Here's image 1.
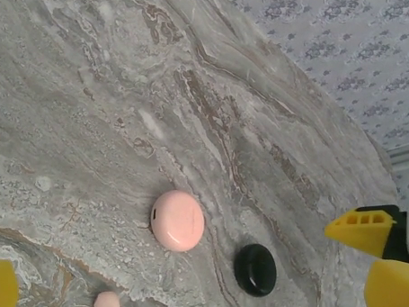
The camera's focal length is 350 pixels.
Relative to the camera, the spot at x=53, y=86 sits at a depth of 253 millimetres.
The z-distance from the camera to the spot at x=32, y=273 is 208 millimetres.
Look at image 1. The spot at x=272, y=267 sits 353 millimetres from the camera.
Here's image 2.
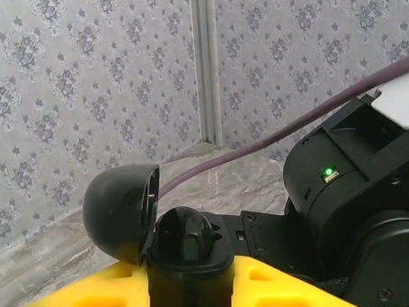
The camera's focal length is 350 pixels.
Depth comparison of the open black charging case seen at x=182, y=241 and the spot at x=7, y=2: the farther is the spot at x=7, y=2.
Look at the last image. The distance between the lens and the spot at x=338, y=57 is 691 millimetres.
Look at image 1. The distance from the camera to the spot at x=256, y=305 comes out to 350 millimetres.
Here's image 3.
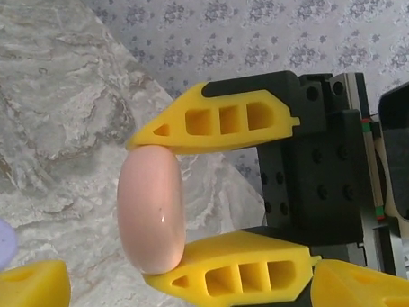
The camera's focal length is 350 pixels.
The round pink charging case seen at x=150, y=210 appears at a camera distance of 116 millimetres.
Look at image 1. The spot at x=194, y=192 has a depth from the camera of 331 millimetres.
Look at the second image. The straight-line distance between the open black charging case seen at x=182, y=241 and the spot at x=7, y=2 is 575 millimetres.
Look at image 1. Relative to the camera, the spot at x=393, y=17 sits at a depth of 536 millimetres.
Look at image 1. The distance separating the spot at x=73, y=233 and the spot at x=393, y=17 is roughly 544 millimetres.
